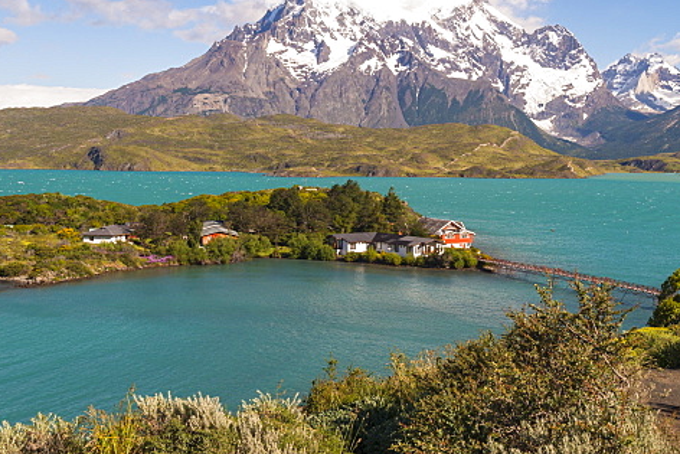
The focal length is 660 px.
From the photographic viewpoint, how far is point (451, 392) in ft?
29.5

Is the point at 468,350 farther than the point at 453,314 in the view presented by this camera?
No

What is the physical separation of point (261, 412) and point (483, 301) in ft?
195

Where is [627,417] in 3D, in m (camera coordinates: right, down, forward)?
(2.98, 1.96, 6.54)

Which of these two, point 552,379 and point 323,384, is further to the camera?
point 323,384

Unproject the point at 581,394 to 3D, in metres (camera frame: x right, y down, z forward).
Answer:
(2.55, 1.75, 6.69)

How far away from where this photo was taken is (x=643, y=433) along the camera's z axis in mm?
6365

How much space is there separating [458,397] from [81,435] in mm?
8509

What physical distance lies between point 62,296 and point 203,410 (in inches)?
2554

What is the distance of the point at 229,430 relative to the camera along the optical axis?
43.5 feet

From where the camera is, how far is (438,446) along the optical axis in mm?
7138

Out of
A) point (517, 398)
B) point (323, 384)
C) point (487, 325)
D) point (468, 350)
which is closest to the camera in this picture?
point (517, 398)

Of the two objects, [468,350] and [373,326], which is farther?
[373,326]

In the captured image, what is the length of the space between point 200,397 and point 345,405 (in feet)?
15.9

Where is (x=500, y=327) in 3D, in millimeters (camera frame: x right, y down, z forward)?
(14270, 8881, 56455)

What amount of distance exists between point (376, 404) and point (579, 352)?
9994 millimetres

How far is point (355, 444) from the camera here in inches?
568

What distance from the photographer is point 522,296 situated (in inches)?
2857

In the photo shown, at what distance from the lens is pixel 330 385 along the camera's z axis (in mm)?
22792

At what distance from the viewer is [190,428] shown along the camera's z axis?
45.0 ft

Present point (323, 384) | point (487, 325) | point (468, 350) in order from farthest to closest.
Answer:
1. point (487, 325)
2. point (323, 384)
3. point (468, 350)

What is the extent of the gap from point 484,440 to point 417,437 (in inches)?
59.2

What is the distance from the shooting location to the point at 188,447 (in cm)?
1303
